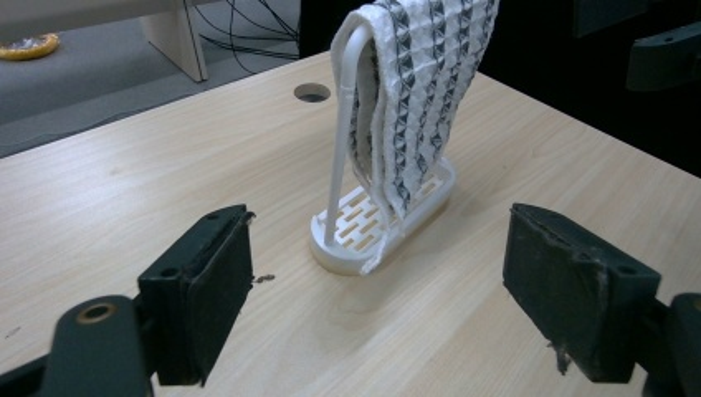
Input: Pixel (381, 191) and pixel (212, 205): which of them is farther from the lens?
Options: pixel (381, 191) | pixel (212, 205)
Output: pixel (212, 205)
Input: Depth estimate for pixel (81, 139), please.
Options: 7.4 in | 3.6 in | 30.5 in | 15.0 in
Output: 15.0 in
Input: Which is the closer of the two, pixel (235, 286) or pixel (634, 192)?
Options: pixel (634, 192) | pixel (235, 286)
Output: pixel (235, 286)
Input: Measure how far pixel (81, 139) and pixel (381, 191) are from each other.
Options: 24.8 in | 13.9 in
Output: 13.9 in
